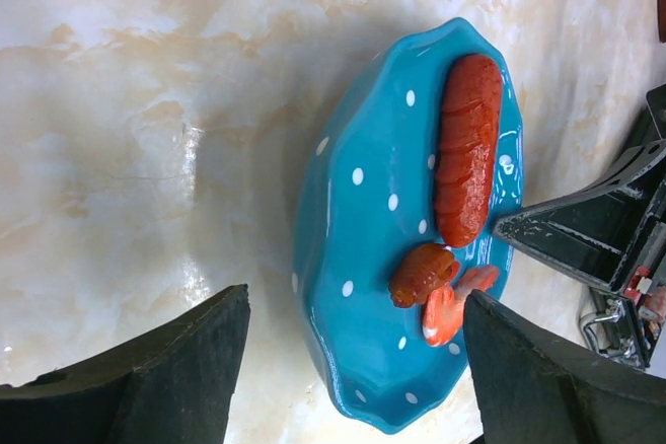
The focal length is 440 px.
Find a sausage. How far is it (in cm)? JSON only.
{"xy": [474, 81], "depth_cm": 20.5}
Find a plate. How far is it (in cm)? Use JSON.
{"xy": [390, 377], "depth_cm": 22.7}
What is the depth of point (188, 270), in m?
0.17
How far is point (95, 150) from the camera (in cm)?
14.3
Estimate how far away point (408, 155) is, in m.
0.20
